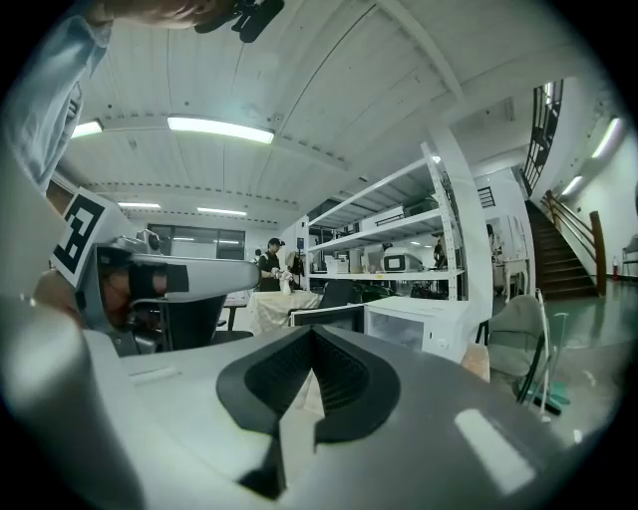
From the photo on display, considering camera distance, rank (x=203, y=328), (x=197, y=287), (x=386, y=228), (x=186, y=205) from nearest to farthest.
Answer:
(x=197, y=287)
(x=203, y=328)
(x=386, y=228)
(x=186, y=205)

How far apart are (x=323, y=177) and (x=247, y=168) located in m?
1.436

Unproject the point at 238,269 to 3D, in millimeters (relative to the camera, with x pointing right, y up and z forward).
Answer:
(-61, -14, 110)

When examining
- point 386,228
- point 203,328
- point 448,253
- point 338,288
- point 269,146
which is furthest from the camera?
point 269,146

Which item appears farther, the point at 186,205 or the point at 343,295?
the point at 186,205

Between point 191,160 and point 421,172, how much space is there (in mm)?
3216

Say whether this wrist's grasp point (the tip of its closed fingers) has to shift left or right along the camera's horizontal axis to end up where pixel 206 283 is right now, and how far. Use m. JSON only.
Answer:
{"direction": "left", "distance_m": 0.072}

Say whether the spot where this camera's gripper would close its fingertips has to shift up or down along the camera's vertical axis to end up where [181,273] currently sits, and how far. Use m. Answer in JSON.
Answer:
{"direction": "up", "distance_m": 0.038}

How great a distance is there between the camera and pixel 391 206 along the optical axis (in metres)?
1.754

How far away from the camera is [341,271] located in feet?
7.289

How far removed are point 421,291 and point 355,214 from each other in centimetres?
151.4

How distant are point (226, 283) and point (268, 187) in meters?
3.464

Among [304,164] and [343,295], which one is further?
[304,164]

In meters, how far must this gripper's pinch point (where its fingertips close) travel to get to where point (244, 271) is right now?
0.063

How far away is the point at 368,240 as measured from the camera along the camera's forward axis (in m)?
1.774

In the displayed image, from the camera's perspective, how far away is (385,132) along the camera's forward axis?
1670mm

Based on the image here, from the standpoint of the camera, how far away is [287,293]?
1923 mm

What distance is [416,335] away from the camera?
0.656 m

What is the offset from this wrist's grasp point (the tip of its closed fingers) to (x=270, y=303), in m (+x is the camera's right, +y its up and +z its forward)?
(-0.526, -0.540, 1.525)

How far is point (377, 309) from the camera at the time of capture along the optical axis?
2.048 ft

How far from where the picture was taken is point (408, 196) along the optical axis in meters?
1.474

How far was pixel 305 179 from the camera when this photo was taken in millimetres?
2867

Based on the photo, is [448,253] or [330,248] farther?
[330,248]

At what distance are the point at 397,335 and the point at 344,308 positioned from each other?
14.71 inches

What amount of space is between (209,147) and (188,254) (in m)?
4.009

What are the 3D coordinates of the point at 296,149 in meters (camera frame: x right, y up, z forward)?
(-0.288, 1.418, 1.858)

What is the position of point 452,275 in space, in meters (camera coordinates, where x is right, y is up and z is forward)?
(0.829, -0.147, 0.740)
